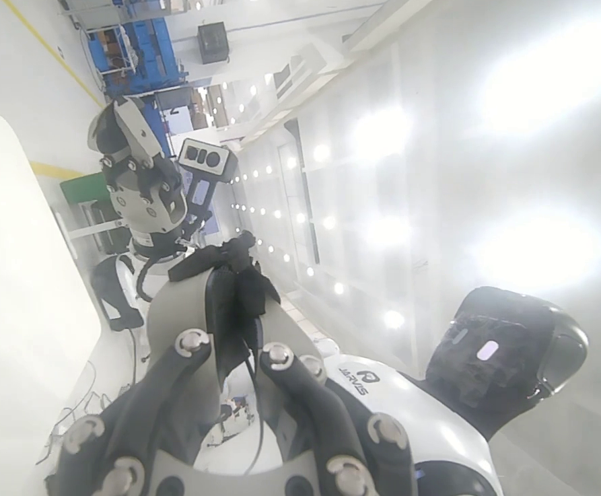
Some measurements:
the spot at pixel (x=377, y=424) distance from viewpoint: 0.074 m.
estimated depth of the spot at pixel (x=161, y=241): 0.308 m.
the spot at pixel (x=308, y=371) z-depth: 0.085 m.
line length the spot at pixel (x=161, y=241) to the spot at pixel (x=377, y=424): 0.294 m.
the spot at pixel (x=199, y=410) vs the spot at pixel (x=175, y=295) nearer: The spot at pixel (x=199, y=410).
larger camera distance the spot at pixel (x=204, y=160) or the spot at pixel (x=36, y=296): The spot at pixel (x=36, y=296).
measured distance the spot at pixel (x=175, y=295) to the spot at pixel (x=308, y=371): 0.057 m.
